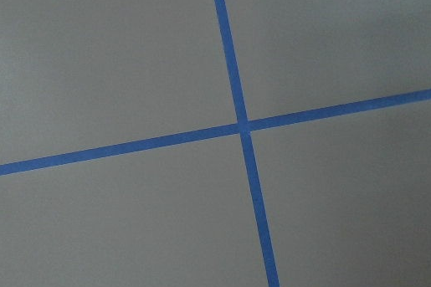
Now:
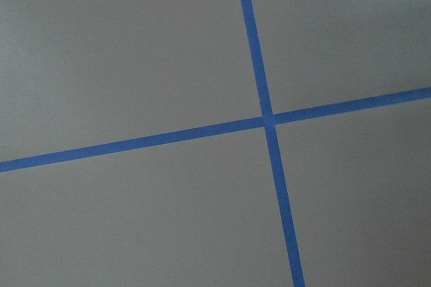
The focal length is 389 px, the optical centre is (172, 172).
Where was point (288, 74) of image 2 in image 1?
[262, 82]
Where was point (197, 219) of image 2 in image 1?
[175, 225]
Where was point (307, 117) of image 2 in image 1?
[281, 124]
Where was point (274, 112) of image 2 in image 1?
[248, 119]
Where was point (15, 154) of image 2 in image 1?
out of view
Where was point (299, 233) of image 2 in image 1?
[273, 237]
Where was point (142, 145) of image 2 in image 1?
[119, 151]
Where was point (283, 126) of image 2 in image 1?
[257, 133]
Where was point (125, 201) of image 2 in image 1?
[103, 207]
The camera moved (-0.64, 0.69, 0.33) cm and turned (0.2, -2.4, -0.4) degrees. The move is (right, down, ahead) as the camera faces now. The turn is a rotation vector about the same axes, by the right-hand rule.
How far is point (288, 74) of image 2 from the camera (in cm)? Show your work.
Same point in image 1: (262, 82)
Lens distortion: small
Corrected for the turn = (262, 82) rotated by (-0.2, 2.4, 0.4) degrees = (280, 83)
Parallax in y = 83 - 74 = 9 px, too small to triangulate
Depth: about 36.4 cm
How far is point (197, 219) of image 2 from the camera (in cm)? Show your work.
Same point in image 1: (175, 225)
Lens distortion: small
Corrected for the turn = (175, 225) rotated by (-0.2, 2.4, 0.4) degrees = (191, 227)
Parallax in y = 227 - 219 = 8 px, too small to triangulate
Depth: about 36.3 cm
